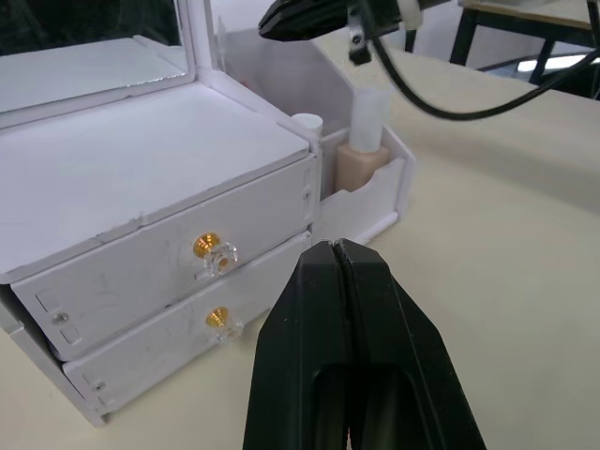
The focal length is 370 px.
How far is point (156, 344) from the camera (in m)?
0.19
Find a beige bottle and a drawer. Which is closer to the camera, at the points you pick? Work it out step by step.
Beige bottle: at (363, 155), depth ≈ 29.1 cm
Drawer: at (105, 291), depth ≈ 15.6 cm
Comparison: 15.6 < 29.1
Closer to the camera: drawer
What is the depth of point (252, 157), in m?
0.21
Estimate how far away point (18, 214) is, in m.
0.17
